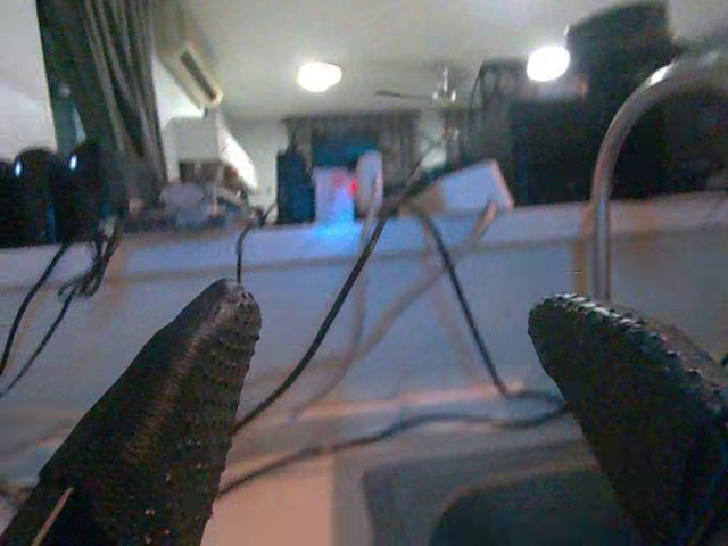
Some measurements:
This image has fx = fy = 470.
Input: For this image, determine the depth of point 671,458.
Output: I'd say 0.064 m.
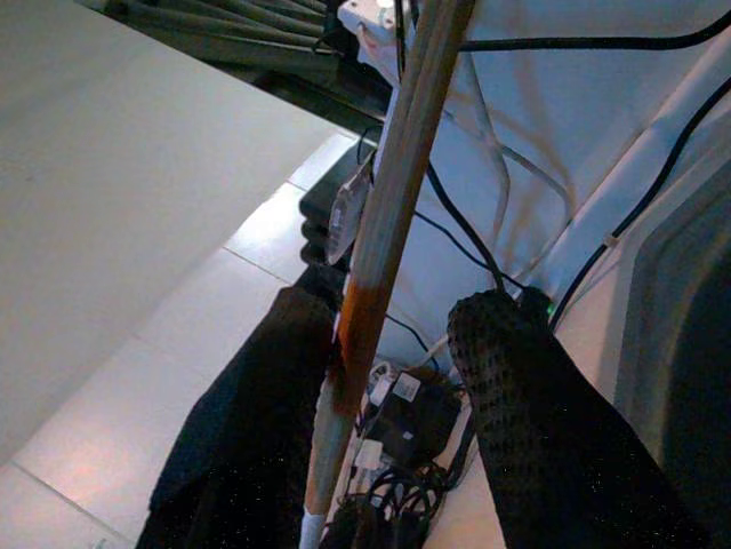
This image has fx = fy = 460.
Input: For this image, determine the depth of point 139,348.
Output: I'd say 0.914 m.
